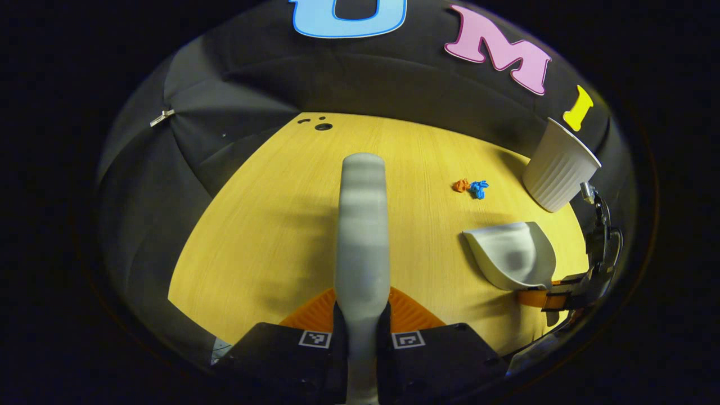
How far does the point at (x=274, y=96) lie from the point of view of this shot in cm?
46.9
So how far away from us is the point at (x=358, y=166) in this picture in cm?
14.8
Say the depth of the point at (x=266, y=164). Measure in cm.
37.1
